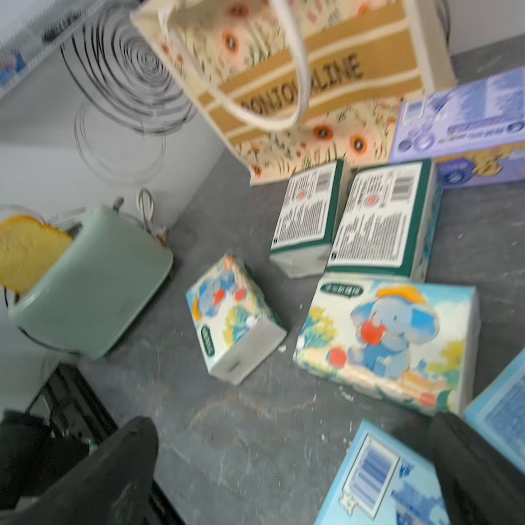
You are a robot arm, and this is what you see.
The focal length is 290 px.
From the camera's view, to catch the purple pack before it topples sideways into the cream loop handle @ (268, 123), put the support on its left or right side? left
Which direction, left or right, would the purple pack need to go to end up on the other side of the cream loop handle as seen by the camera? left
